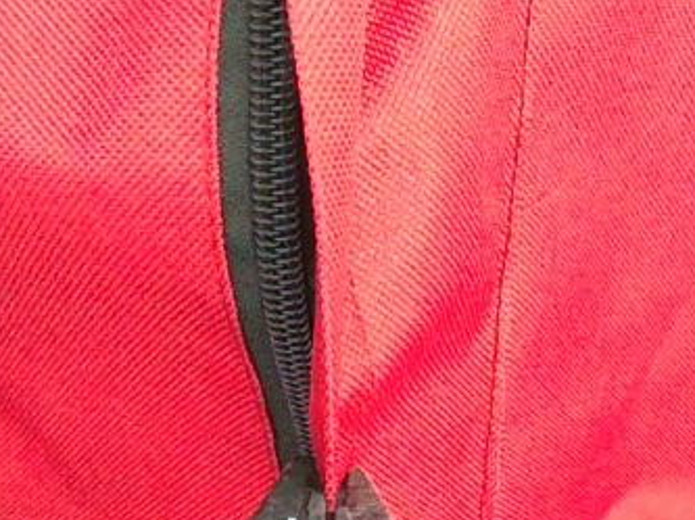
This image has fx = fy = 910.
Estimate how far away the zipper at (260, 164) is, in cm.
15.0
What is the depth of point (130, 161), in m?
0.144
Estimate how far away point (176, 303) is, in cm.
15.5
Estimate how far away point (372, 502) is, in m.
0.121
